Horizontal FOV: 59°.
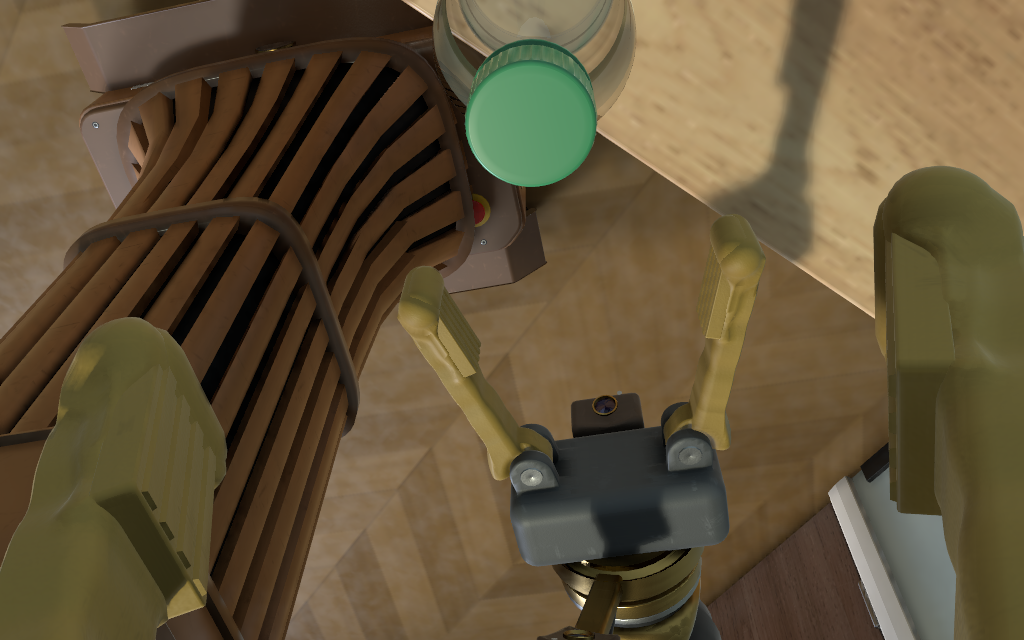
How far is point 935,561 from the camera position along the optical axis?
139.3cm

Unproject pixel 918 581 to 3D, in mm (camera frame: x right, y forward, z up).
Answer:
(633, 1402, -407)

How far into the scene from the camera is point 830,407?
1.565 metres

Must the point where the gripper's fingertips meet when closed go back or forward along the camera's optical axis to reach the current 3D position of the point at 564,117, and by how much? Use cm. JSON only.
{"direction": "forward", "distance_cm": 7.2}

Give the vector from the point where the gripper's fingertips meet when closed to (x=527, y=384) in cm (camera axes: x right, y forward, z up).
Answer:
(2.5, 142.2, -11.1)

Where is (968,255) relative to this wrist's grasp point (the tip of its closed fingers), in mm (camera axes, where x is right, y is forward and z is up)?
(52, -30, 8)

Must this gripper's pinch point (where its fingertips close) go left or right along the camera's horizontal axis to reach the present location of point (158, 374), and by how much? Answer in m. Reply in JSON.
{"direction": "left", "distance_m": 0.051}

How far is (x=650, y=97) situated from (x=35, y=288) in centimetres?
136.2

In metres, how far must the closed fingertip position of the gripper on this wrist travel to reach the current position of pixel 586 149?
0.088

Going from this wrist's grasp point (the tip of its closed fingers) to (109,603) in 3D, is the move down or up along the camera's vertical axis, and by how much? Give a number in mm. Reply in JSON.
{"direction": "down", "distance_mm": 30}

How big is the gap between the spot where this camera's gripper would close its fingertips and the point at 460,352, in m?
0.201

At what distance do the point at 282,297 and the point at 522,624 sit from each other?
1340 mm

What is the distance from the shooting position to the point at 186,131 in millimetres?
975

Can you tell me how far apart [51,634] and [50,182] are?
4.843ft

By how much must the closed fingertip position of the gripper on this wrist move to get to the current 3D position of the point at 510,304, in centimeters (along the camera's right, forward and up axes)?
(-0.4, 133.9, 2.6)

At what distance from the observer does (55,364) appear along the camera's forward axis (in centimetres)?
60.2

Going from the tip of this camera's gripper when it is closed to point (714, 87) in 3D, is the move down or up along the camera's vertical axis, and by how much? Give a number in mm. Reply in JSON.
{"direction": "up", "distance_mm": 110}

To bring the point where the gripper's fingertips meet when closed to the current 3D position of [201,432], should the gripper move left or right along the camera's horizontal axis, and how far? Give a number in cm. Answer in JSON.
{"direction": "left", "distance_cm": 4.9}

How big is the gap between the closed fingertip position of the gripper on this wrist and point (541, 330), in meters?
1.365

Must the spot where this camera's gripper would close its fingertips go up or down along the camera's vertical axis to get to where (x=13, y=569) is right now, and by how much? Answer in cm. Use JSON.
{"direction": "down", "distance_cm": 2.6}
